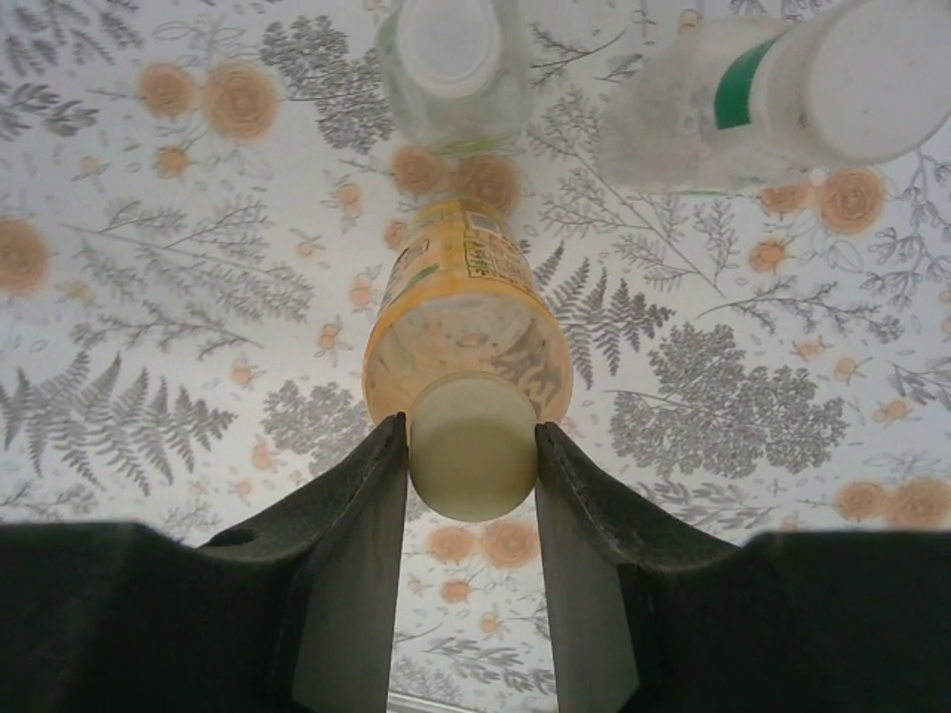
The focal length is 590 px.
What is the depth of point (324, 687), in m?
0.073
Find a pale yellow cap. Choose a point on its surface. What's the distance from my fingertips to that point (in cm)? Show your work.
Where the fingertips would meet: pixel (471, 429), depth ≈ 14.9 cm
Pale yellow cap: pixel (473, 453), depth ≈ 14.0 cm
Ahead = object depth - fingertip depth = 14.0 - 14.9 = -0.9 cm
Right of the fingertips ≈ 0.1 cm
Down from the fingertips ≈ 0.5 cm
Distance = √(ahead² + right² + down²) = √((-0.9)² + 0.1² + 0.5²) = 1.0 cm
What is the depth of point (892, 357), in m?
0.369
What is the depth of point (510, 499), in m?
0.144
